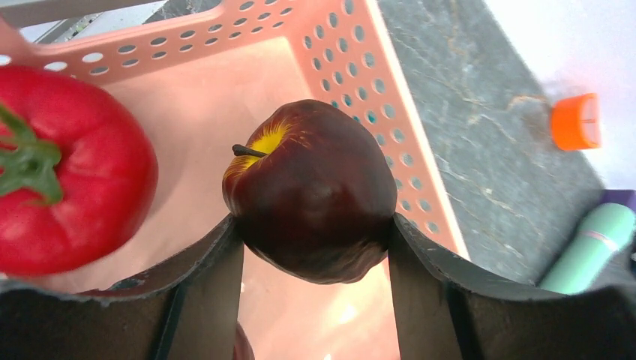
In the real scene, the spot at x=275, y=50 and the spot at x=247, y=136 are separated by 63 mm, point to point.
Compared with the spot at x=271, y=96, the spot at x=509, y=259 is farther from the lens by 117 mm.
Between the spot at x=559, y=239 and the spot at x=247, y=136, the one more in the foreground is the spot at x=247, y=136.
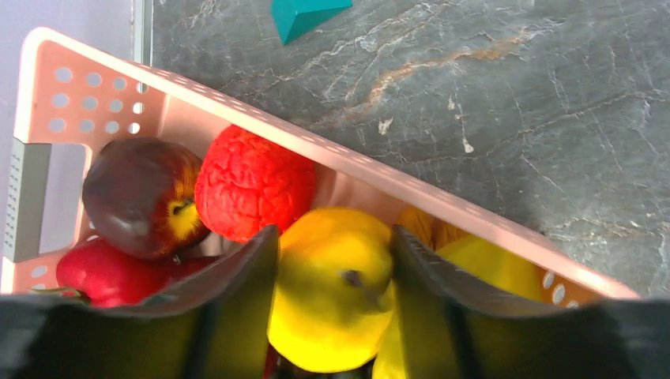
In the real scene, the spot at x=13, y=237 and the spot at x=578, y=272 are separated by 287 mm, point to point.
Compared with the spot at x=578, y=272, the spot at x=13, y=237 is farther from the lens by 101 mm.
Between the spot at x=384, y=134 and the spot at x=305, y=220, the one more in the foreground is the spot at x=305, y=220.
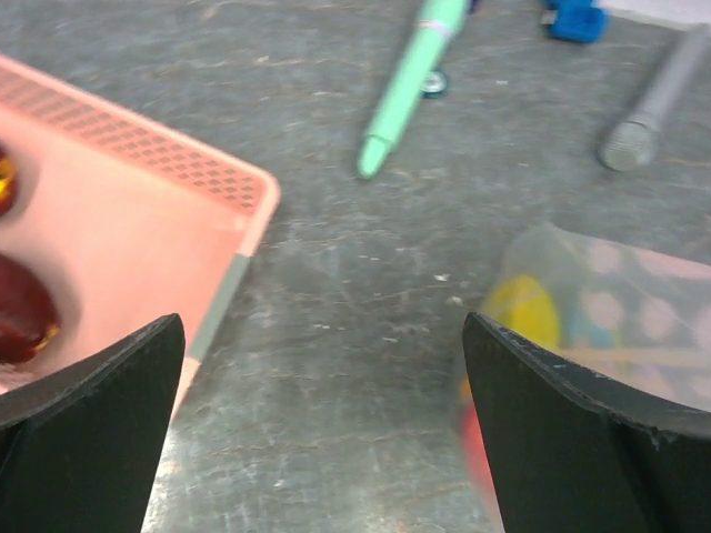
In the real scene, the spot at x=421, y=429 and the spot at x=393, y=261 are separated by 149 mm, point to point.
